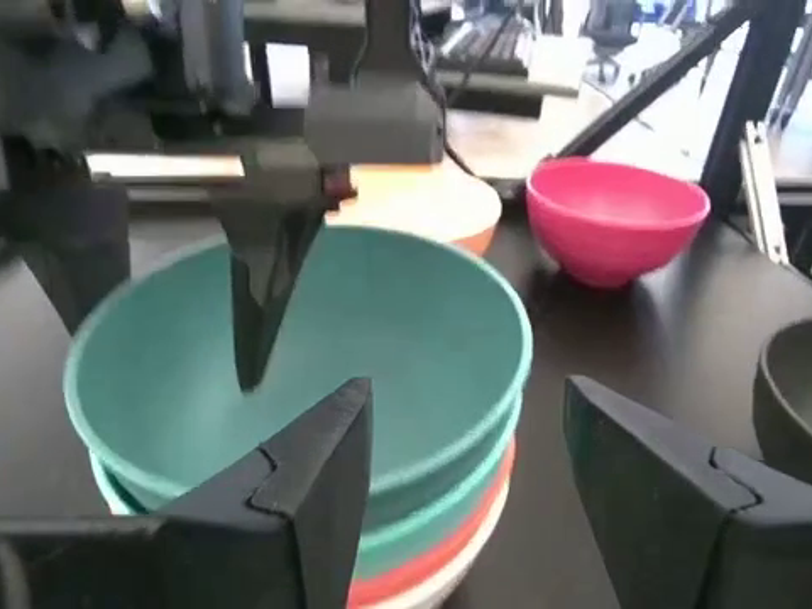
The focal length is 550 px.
fingertips → the teal-green bowl @ (x=298, y=366) (cm) = 15.4
